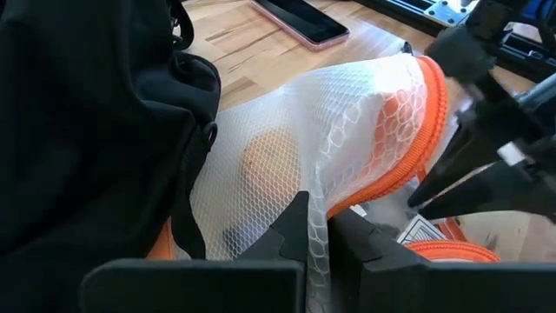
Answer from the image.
Tell which is farther away: the spot at (428, 35) or the spot at (31, 283).
the spot at (428, 35)
Tell which is farther away: the spot at (504, 271) or the spot at (109, 131).
the spot at (109, 131)
Tell which is farther away: the spot at (390, 182) or the spot at (22, 257).
the spot at (22, 257)
